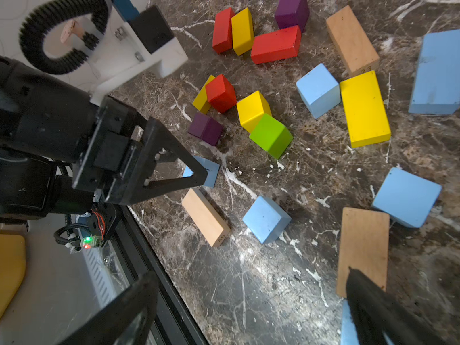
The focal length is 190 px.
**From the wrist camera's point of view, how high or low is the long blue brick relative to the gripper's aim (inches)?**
up 3.3 inches

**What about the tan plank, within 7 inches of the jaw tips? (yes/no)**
yes

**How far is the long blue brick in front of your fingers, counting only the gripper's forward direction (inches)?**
4.2 inches

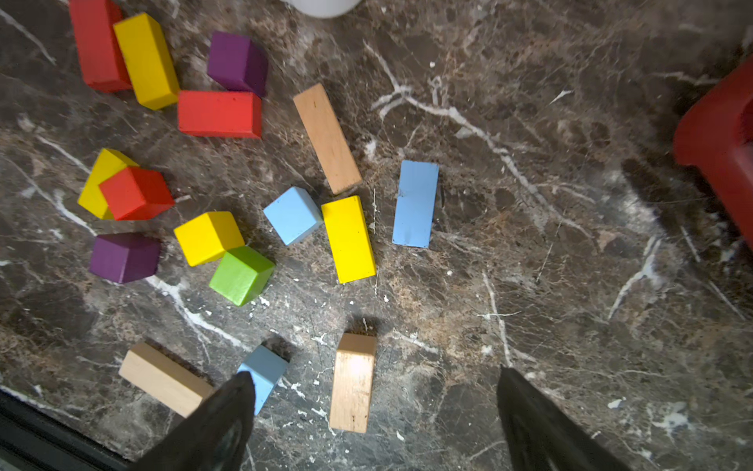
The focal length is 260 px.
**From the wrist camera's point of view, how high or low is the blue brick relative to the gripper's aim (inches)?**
up 0.7 inches

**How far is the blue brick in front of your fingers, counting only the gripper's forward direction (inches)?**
5.0 inches

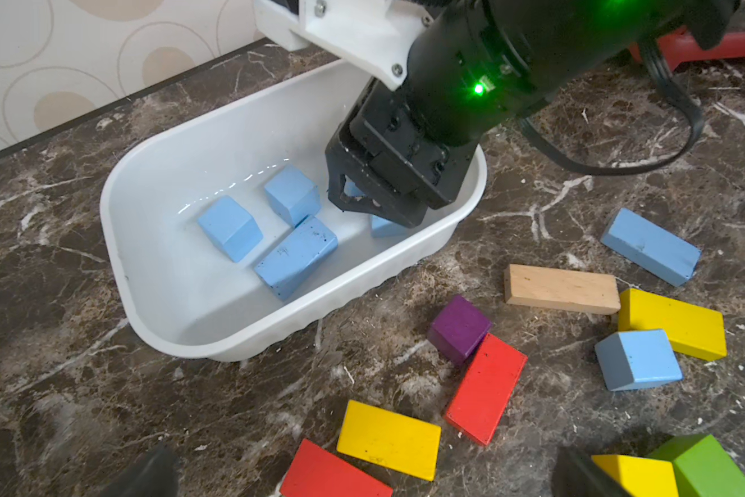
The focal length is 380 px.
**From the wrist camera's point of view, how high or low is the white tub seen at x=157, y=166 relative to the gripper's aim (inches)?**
up 0.6 inches

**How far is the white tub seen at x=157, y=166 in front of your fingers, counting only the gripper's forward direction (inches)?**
8.4 inches

